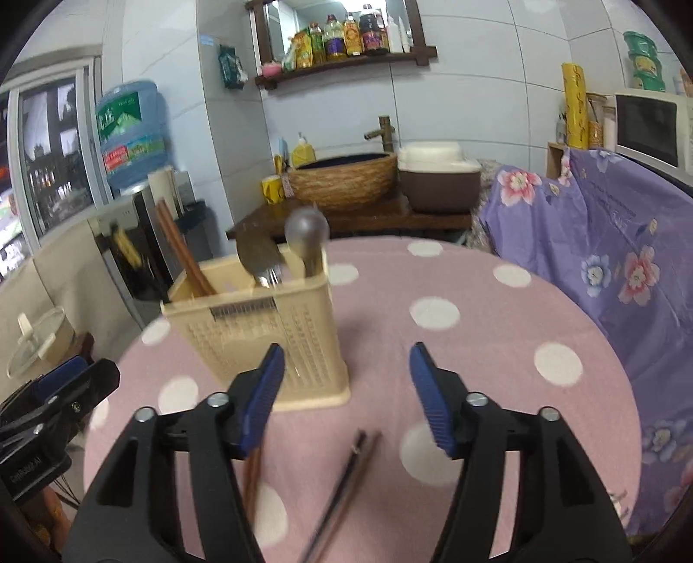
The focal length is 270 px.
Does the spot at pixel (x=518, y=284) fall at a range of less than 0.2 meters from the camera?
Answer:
no
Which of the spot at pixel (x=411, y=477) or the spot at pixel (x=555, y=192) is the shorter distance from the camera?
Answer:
the spot at pixel (x=411, y=477)
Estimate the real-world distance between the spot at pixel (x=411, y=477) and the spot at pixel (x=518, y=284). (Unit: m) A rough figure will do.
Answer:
approximately 0.34 meters
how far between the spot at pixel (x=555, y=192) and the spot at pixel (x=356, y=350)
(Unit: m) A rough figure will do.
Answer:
approximately 0.70 meters
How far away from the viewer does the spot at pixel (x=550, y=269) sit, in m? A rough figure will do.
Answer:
approximately 0.56 meters
